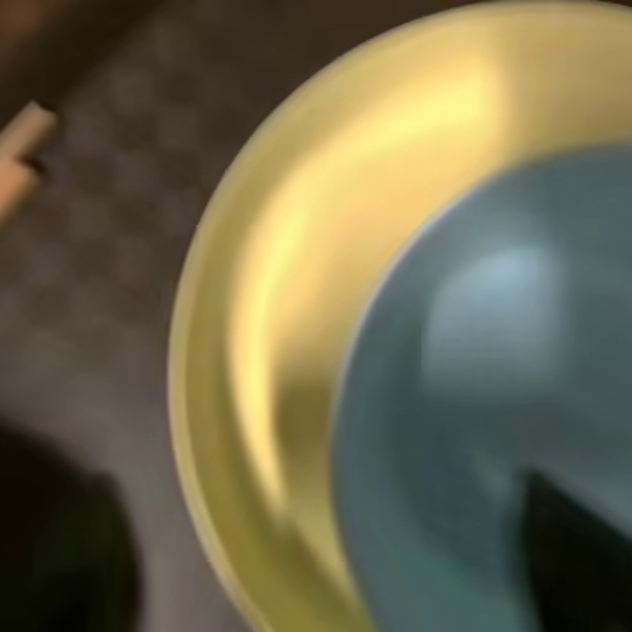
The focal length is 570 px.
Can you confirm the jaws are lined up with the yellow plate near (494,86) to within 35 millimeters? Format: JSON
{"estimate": false}

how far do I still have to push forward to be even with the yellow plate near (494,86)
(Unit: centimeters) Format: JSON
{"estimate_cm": 9.5}

